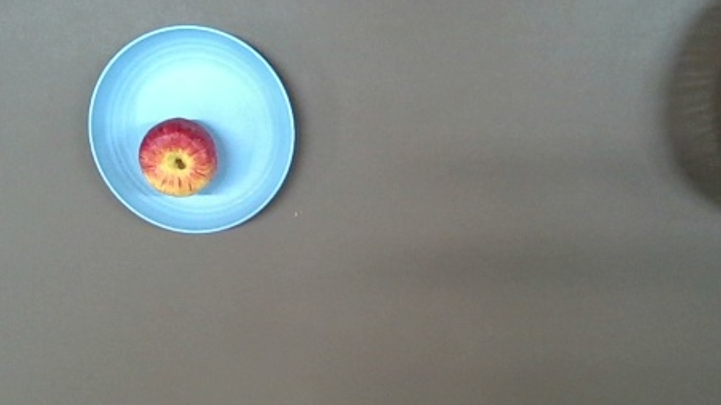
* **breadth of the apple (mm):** 68
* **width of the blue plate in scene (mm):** 197
